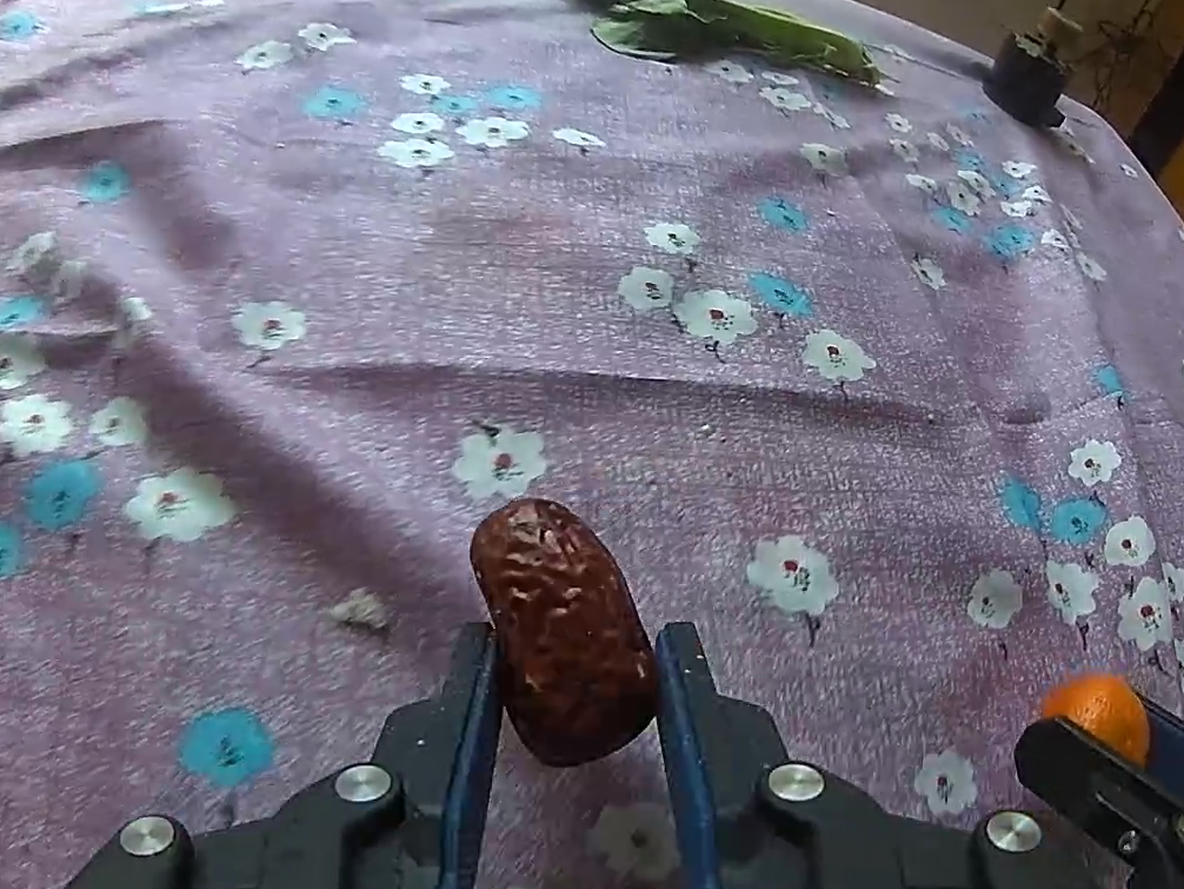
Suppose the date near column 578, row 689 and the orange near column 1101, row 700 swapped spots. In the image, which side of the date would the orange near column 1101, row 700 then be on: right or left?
left
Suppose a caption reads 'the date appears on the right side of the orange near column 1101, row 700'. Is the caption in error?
yes
